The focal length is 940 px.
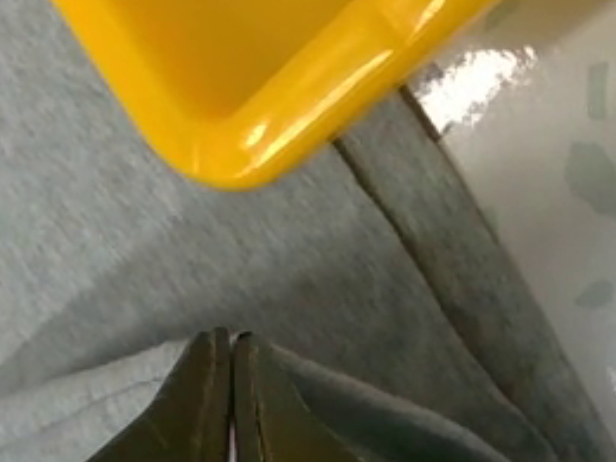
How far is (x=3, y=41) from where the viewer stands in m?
0.258

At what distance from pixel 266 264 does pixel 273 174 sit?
9.3 cm

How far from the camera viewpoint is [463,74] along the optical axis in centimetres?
18.6

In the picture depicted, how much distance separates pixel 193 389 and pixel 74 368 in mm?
189

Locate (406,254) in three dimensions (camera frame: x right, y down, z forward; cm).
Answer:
(2.1, 0.5, 20.6)

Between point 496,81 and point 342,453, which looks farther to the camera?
point 496,81

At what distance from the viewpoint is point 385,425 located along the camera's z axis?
21.0cm

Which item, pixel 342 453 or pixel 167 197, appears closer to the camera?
pixel 342 453

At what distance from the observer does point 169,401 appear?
11.0 centimetres

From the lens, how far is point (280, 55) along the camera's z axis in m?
0.160

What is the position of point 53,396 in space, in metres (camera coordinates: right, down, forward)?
(-0.078, 0.051, 0.281)

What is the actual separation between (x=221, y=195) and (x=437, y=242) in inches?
2.30

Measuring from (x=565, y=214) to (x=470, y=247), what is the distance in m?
0.022

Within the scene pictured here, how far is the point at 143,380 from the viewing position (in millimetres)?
259

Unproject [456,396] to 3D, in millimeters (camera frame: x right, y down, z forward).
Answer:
(32, 37, 209)

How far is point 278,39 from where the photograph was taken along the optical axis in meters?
0.163

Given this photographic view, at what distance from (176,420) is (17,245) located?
0.200m

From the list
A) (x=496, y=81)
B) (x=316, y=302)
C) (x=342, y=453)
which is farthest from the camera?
(x=316, y=302)

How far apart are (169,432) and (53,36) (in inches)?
6.84

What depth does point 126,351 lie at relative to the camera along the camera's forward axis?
0.273 meters

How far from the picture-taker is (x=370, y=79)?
0.409 feet

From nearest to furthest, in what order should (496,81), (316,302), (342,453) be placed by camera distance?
(342,453), (496,81), (316,302)

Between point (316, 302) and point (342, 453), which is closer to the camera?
point (342, 453)
